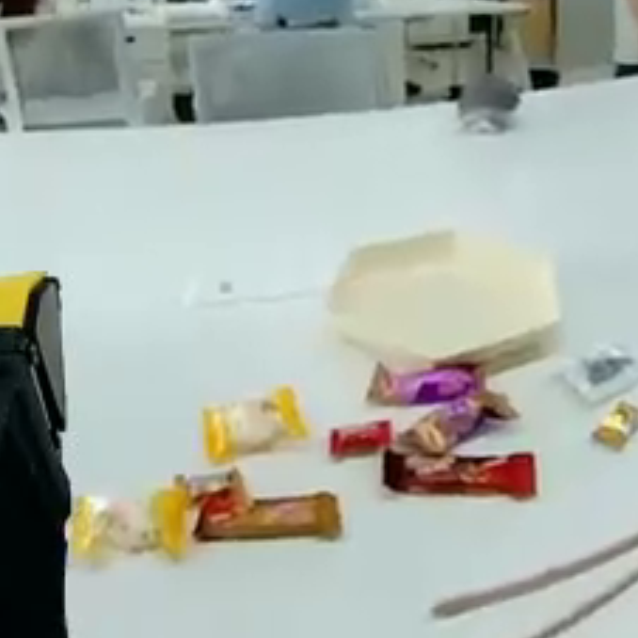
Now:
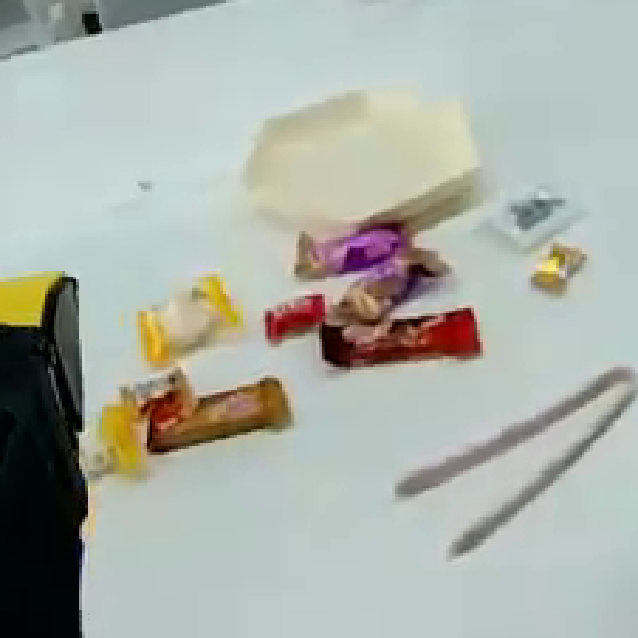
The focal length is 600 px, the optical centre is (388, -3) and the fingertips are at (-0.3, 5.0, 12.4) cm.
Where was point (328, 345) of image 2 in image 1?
[390, 470]
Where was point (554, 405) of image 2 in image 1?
[597, 551]
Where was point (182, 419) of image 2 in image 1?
[234, 515]
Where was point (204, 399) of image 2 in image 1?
[259, 501]
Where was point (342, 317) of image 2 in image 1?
[407, 446]
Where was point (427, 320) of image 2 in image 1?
[489, 460]
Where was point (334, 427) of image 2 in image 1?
[384, 546]
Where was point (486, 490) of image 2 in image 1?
[521, 618]
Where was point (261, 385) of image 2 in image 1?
[317, 497]
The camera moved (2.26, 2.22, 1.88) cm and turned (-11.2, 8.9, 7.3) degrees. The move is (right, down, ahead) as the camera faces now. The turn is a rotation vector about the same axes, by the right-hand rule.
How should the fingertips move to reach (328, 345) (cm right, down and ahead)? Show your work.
Match in image 1: (390, 470)
Lens distortion: too large to triangulate
Estimated depth ≈ 31.1 cm
Right of the camera ≈ -3.5 cm
Down from the camera ≈ 20.6 cm
From the fingertips = (right, down, depth) - fingertips = (-3.5, 20.6, 31.1) - (-0.3, 5.0, 12.4) = (-3.2, 15.6, 18.7) cm
Is that point where the fingertips would close? no
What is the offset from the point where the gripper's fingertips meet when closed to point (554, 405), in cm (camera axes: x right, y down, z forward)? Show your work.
Match in image 1: (597, 551)
Lens distortion: too large to triangulate
Estimated depth ≈ 26.1 cm
Right of the camera ≈ 9.0 cm
Down from the camera ≈ 22.1 cm
From the fingertips = (right, down, depth) - fingertips = (9.0, 22.1, 26.1) - (-0.3, 5.0, 12.4) = (9.3, 17.1, 13.7) cm
Is that point where the fingertips would close? no
